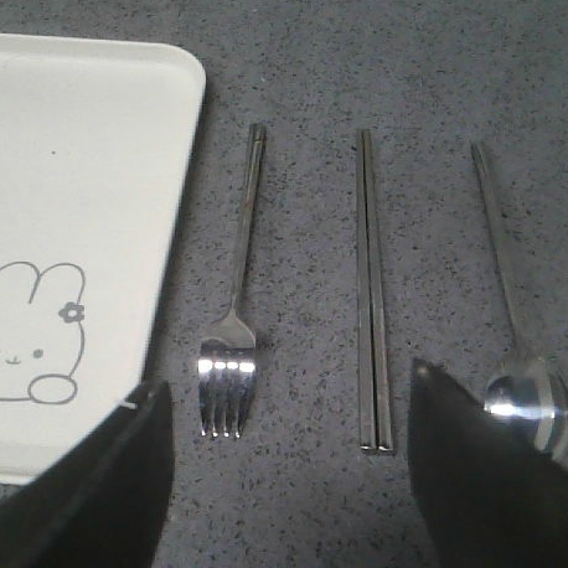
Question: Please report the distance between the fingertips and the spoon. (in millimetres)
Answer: 185 millimeters

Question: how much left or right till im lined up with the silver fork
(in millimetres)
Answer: left 29 millimeters

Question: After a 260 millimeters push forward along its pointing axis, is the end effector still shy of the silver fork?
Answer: no

